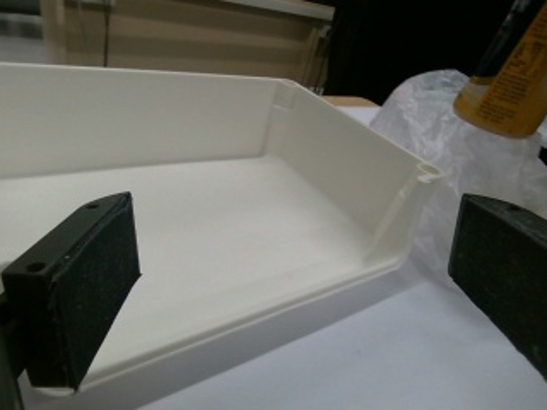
Question: Determine the distance from the point at column 347, row 363 to the bottle at column 525, row 65.
Answer: 22 cm

Question: Checking: how far is the point at column 260, row 183 from the point at column 481, row 248?
Answer: 27 cm

Question: What distance is there between the point at column 255, row 281 and the point at column 375, row 212?
Answer: 12 cm

Question: Pick the farther one: the bottle at column 525, row 65 or the point at column 358, row 187.
Answer: the point at column 358, row 187

Question: Estimate the camera's range to the point at column 0, row 52.
Answer: 224 cm

Question: need distance the point at column 358, row 187 to the point at column 0, row 52
Answer: 279 cm

